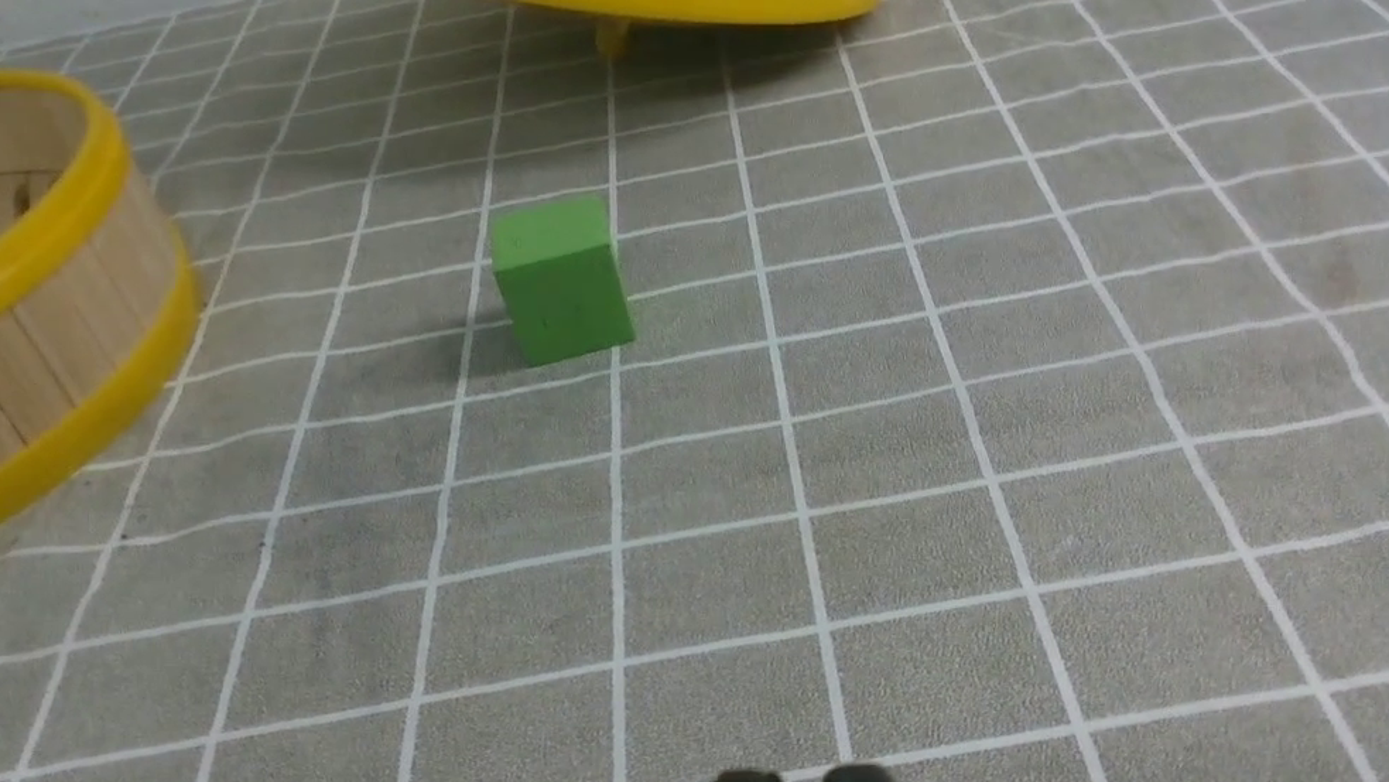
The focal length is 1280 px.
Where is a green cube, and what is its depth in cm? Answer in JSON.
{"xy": [551, 238], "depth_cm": 38.3}
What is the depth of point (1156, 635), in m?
0.281
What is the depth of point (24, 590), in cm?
35.8
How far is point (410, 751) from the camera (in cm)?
29.4
